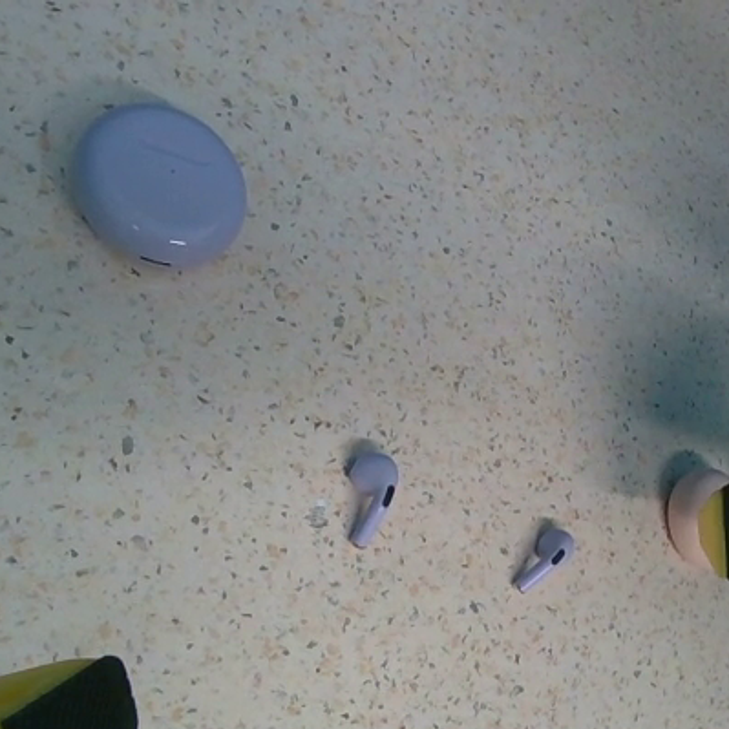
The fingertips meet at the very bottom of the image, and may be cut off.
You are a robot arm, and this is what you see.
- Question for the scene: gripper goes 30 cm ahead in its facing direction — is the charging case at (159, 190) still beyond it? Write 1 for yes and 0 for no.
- 0
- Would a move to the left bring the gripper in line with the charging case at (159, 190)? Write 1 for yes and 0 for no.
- 1
